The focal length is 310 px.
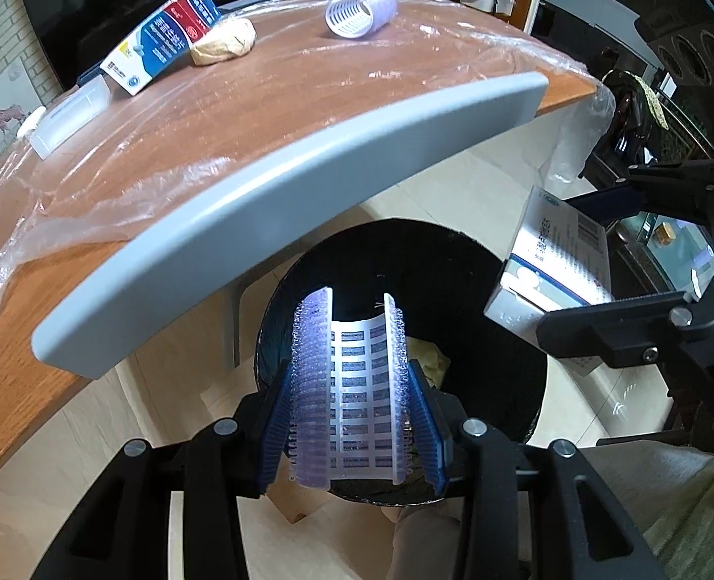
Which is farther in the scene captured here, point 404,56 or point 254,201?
point 404,56

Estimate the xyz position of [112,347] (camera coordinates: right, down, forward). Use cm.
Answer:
(-9.1, 2.1, 8.7)

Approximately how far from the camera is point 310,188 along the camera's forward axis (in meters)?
0.10

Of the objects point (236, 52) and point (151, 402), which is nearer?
point (236, 52)

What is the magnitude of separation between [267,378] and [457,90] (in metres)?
0.22

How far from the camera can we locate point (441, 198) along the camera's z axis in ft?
3.69

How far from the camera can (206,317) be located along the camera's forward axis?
92.0 centimetres

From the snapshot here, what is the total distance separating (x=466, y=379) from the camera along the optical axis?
329 millimetres

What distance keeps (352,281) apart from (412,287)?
0.07 metres

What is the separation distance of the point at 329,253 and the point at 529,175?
376 millimetres

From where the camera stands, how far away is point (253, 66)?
0.16 meters

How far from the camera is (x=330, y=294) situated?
0.11m

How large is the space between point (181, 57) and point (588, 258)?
1.102 ft

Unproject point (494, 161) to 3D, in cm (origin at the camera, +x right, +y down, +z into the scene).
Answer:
(25.3, -23.7, 49.5)

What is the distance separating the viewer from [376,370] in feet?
0.33

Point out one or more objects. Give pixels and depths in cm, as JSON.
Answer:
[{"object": "purple velcro hair roller", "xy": [351, 385], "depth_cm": 9.9}]

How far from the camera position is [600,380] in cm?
84.3

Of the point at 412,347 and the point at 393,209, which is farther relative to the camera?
the point at 393,209
